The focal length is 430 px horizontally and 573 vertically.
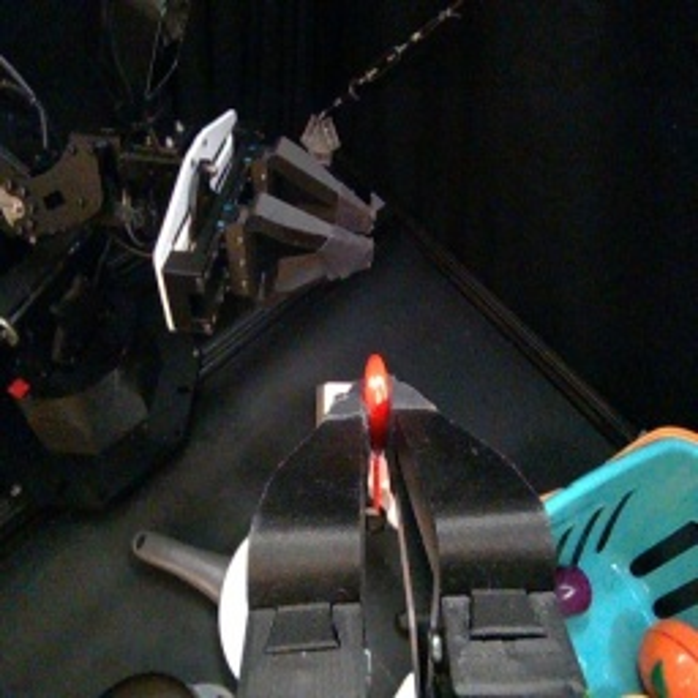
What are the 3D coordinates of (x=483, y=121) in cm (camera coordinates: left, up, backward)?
(-15.4, 19.4, -48.1)

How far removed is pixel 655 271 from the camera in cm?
41.4

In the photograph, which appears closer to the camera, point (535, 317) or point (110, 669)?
point (110, 669)

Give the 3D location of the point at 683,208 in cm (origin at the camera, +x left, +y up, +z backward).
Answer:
(-30.0, 9.5, -38.0)

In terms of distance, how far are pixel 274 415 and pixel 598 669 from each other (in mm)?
357

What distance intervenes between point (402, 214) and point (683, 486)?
402mm

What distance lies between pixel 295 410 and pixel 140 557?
0.178 meters

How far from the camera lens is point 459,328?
0.532m

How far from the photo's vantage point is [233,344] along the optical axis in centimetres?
49.6

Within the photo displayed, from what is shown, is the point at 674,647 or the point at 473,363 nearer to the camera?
the point at 674,647

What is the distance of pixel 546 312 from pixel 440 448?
0.477m

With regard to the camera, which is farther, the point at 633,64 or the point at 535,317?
the point at 535,317

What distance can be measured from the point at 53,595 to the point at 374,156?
0.539 m

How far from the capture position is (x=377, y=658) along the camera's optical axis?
1.151ft

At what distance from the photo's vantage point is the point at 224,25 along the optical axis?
504 millimetres

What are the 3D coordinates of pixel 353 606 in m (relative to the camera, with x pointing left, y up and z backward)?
(-0.001, -0.032, -0.071)

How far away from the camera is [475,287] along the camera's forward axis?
560mm

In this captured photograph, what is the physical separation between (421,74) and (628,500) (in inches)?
16.21

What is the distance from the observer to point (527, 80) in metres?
0.430

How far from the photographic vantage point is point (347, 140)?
652 millimetres

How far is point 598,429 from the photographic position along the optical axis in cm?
47.3
